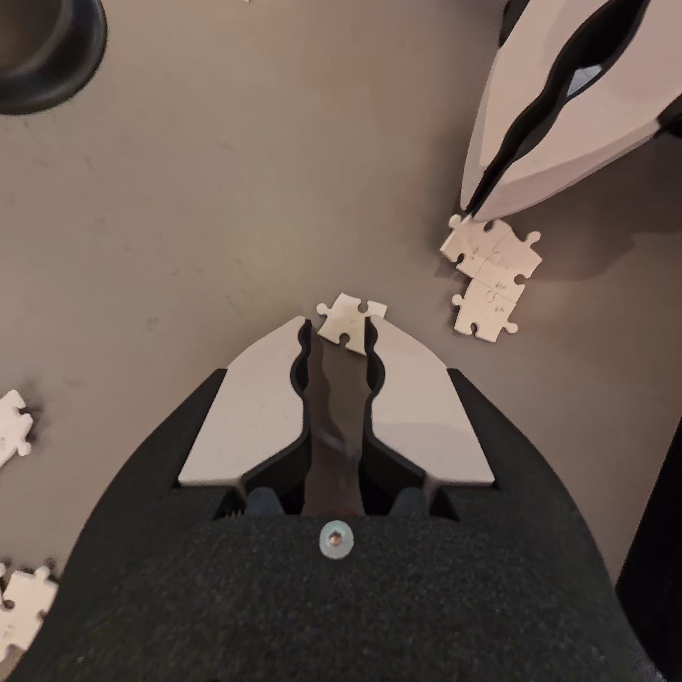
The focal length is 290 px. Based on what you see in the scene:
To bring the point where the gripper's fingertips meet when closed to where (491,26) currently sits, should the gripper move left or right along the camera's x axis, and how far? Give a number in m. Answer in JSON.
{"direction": "right", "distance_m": 0.087}

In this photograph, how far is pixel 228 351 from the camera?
14.5cm

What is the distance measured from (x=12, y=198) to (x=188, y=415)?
167 mm

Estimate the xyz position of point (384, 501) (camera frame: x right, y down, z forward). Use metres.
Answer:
(0.022, 0.081, 0.145)

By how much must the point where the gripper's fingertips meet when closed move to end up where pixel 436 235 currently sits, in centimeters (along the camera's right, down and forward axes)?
(5.3, -4.8, 1.2)

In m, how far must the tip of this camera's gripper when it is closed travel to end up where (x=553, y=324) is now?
0.12

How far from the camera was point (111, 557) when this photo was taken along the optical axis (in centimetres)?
5.0

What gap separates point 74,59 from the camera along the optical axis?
14.3 cm

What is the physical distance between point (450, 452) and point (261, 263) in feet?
0.41

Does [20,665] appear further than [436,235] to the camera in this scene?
No

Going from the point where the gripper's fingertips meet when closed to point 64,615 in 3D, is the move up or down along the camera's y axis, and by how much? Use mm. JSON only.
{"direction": "down", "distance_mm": 52}

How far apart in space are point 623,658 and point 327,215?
0.17 metres

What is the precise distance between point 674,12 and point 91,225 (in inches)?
9.03

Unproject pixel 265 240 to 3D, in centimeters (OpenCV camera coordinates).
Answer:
(-3.9, -5.3, 15.0)

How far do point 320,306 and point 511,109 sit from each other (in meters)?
0.11

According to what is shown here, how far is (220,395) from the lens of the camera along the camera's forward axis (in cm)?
8.3

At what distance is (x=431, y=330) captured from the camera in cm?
15.2

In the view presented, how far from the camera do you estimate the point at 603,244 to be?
16.0 centimetres

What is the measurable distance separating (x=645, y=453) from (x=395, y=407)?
0.17 m

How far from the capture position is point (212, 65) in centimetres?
15.3

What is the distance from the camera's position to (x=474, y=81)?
16.1 centimetres

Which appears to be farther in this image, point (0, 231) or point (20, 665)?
point (0, 231)

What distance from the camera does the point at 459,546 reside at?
0.05 m

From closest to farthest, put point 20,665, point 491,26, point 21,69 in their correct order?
point 20,665 → point 21,69 → point 491,26

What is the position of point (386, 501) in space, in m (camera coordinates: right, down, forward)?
(0.023, 0.082, 0.145)

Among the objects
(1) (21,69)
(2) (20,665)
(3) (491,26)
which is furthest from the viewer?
(3) (491,26)

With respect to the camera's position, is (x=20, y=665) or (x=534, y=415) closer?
(x=20, y=665)
